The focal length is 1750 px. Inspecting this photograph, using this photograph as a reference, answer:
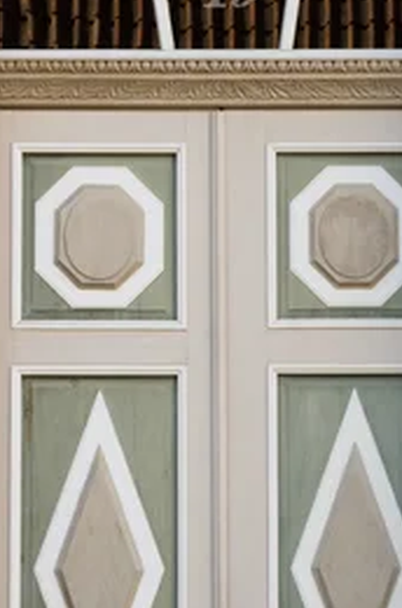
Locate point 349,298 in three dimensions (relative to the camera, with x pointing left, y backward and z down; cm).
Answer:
(-46, -539, -2)

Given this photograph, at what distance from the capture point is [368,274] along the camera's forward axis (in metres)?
5.40

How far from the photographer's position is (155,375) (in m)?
5.35

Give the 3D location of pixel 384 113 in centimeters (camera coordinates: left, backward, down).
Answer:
(-57, -548, -59)

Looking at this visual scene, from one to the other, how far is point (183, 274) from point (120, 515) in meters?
0.76

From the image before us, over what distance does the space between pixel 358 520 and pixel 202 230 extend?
1.01 m

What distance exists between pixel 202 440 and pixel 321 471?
38 cm

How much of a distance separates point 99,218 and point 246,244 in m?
0.46

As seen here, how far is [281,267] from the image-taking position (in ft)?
17.8

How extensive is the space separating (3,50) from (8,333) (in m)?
0.88

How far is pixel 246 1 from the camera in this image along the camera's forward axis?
219 inches

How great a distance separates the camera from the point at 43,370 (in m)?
5.35

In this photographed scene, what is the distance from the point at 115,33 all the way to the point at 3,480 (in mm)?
1430

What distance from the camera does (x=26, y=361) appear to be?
5359mm

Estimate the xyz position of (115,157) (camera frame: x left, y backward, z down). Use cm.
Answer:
(26, -548, -45)

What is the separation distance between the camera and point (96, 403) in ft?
17.6

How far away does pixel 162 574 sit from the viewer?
526 cm

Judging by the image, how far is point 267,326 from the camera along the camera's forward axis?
5370mm
